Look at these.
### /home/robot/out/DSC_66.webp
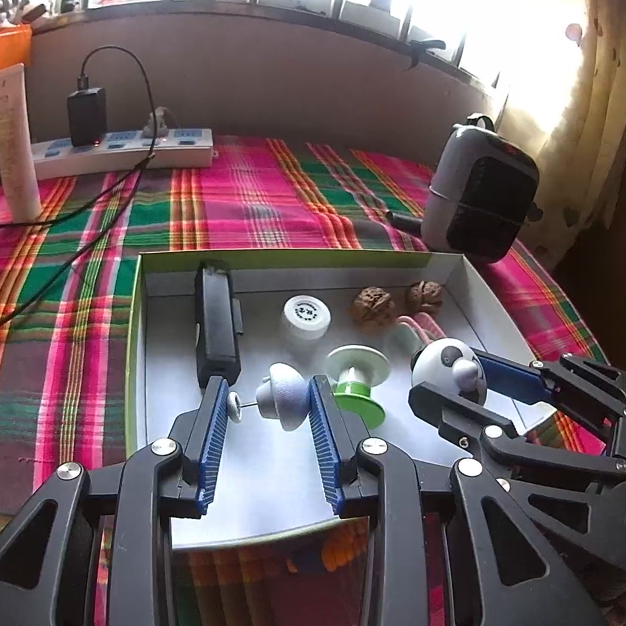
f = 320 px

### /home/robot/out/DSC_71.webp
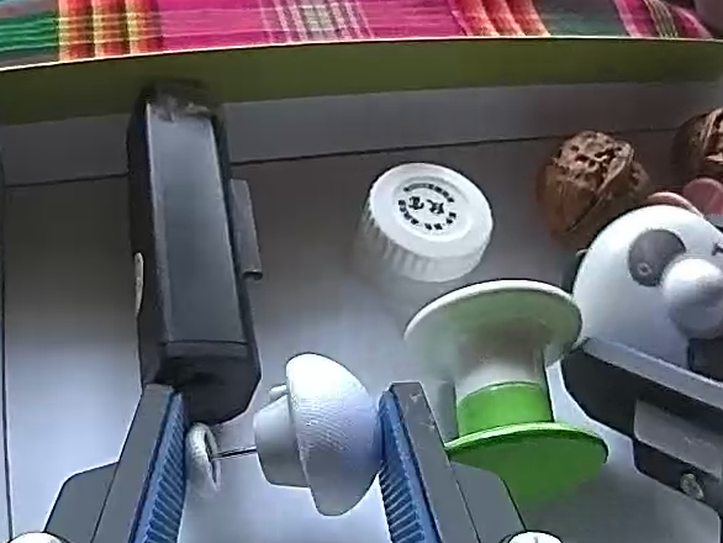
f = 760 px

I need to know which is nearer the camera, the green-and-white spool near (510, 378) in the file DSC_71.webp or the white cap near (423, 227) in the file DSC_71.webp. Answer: the green-and-white spool
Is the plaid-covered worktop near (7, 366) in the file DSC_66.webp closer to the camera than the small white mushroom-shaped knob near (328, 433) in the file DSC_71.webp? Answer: no
